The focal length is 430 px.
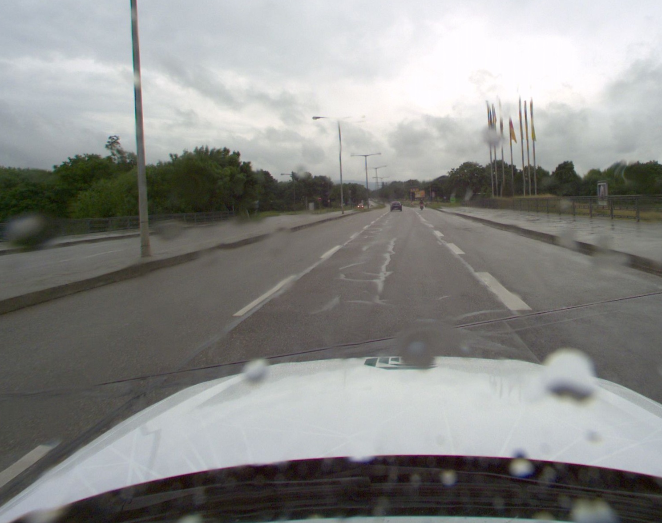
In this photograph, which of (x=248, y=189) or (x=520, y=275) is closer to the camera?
(x=520, y=275)

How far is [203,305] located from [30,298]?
9.33 feet

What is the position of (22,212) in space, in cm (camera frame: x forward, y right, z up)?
(7769, -4910, 843)

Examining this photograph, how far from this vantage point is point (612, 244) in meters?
9.68

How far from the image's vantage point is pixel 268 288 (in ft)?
24.9

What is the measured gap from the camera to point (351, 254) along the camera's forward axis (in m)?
11.8

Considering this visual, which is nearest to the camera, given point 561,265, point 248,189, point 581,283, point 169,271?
point 581,283

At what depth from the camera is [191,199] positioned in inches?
2038

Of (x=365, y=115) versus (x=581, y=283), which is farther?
(x=365, y=115)

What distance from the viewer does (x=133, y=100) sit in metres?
11.0

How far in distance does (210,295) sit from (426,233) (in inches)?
475

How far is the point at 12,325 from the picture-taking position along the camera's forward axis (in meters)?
6.19

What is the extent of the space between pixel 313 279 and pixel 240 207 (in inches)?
2206

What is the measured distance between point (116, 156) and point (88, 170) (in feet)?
69.6

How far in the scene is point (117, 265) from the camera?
32.9 feet

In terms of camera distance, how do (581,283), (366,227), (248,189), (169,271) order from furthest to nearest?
(248,189) > (366,227) > (169,271) > (581,283)

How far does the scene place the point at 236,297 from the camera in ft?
22.7

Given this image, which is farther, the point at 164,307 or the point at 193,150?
the point at 193,150

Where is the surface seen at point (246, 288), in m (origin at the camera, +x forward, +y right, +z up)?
(7.47, -1.32, -0.40)

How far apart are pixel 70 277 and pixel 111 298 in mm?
1559

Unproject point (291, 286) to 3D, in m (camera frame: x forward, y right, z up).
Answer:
(7.74, -0.63, -0.39)

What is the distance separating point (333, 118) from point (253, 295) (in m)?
40.3

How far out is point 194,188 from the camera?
52.5m
